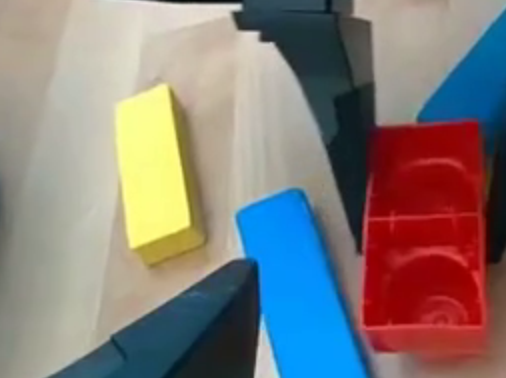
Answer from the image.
What is the true length of the red block located at x=425, y=311, not its size in pixels, in millimetres?
Approx. 63 mm.
The red block located at x=425, y=311 — how wide is it in reality, in millimetres?
Approx. 31 mm.
